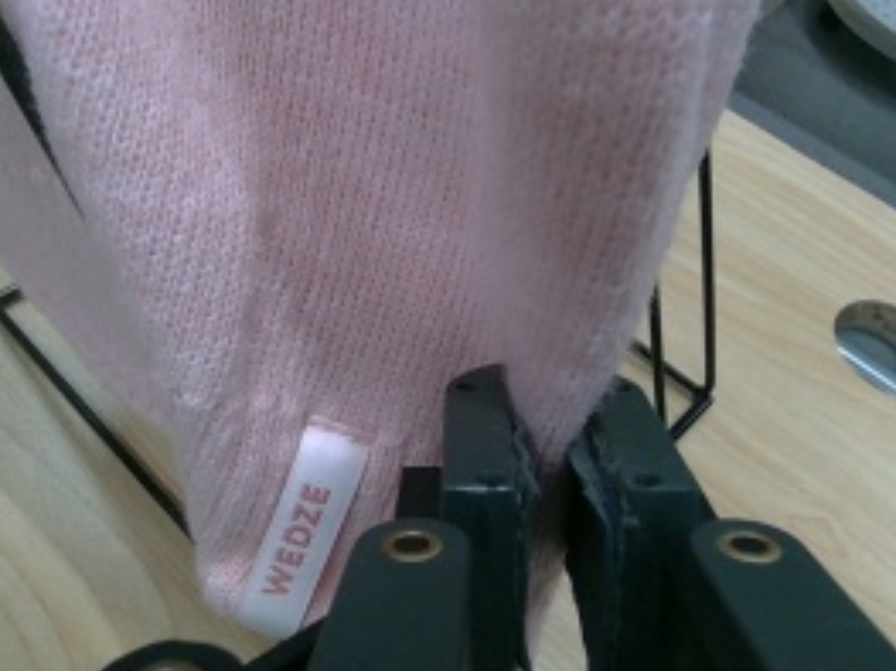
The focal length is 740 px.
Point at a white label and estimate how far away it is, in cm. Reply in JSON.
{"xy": [304, 550], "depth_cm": 14.6}
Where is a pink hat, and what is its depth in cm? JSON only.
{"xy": [386, 229], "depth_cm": 11.3}
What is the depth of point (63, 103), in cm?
9.9
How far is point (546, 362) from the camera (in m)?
0.093
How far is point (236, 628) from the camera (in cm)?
19.8
